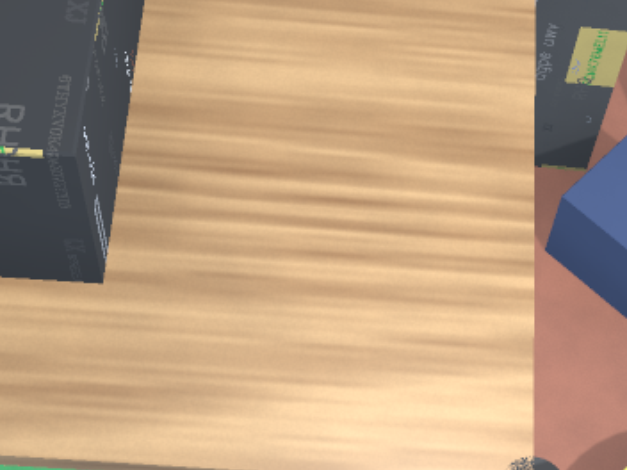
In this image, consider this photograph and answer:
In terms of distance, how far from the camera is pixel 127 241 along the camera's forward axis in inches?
16.46

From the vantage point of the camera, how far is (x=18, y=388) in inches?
15.61

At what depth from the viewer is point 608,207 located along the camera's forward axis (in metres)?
0.690

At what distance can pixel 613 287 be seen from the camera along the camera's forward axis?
0.711 meters

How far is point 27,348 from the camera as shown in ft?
1.320

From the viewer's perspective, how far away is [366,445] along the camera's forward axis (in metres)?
0.390

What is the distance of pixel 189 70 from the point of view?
44.6 cm

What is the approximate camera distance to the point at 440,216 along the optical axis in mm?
424

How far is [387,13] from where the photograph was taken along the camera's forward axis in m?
0.458

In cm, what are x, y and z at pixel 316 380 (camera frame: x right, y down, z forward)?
(0.1, 3.8, 39.9)
